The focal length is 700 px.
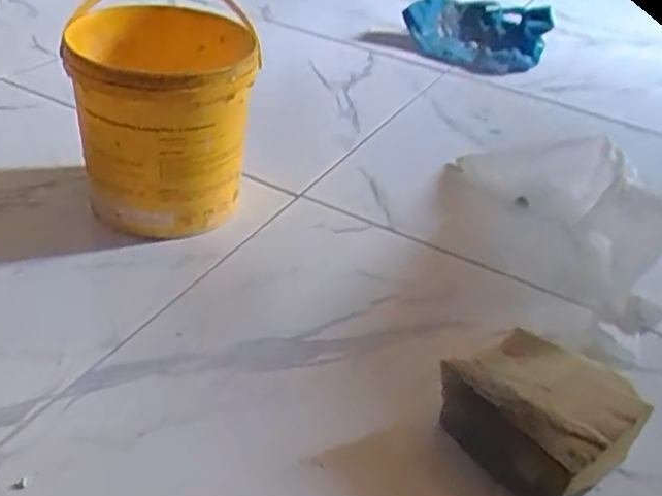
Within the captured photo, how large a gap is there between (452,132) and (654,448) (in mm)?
538

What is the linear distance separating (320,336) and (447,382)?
0.137 m

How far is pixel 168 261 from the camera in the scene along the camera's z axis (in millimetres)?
689

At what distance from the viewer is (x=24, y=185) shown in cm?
77.7

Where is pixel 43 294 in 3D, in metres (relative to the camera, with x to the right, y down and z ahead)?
(-0.267, 0.043, 0.642)

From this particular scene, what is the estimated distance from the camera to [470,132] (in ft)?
3.272

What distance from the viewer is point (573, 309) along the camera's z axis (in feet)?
2.289

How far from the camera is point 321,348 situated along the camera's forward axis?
0.639 metres

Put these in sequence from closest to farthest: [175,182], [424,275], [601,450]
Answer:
1. [601,450]
2. [175,182]
3. [424,275]

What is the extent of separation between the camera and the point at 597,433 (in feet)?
1.647

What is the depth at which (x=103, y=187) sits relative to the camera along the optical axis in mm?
703

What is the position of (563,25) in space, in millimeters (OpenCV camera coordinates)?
(470, -450, 1417)

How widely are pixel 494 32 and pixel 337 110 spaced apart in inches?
13.62

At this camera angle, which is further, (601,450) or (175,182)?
(175,182)

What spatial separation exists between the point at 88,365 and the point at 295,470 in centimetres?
20.0

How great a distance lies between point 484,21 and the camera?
3.923 feet

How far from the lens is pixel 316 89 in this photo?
1062 millimetres

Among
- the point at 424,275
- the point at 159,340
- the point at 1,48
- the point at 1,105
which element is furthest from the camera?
the point at 1,48

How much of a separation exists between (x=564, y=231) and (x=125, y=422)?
0.486 meters

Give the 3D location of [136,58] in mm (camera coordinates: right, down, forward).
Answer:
(-222, -217, 792)

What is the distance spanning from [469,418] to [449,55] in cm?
76.6

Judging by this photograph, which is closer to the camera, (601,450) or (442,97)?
(601,450)
